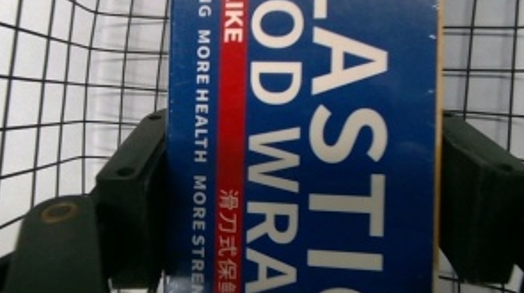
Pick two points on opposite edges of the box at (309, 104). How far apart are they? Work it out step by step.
True span ≈ 4.6 cm
Edge pixels: (169, 103), (436, 105)
Apparent span = √((436 − 169)² + (105 − 103)²) = 267 px
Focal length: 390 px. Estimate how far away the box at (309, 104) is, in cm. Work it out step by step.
Distance from the camera = focal length × true span / apparent span = 390 × 4.6 / 267 = 6.7 cm
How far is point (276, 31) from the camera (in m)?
0.066
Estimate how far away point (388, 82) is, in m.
0.064
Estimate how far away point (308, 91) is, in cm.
6.5
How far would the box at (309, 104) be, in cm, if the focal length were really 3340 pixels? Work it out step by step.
Distance from the camera = focal length × true span / apparent span = 3340 × 4.6 / 267 = 57.5 cm
